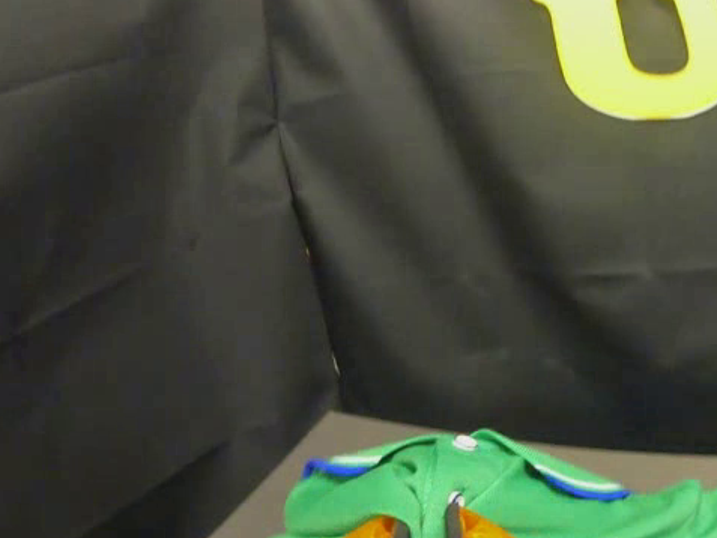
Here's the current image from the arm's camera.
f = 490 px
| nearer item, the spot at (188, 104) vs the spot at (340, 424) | the spot at (340, 424) |
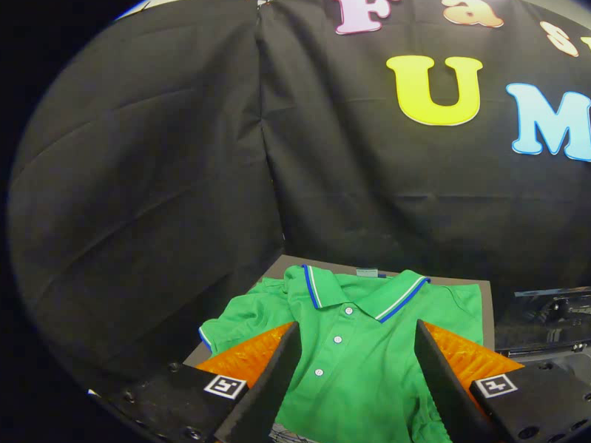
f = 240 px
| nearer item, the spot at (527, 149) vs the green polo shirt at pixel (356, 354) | the green polo shirt at pixel (356, 354) |
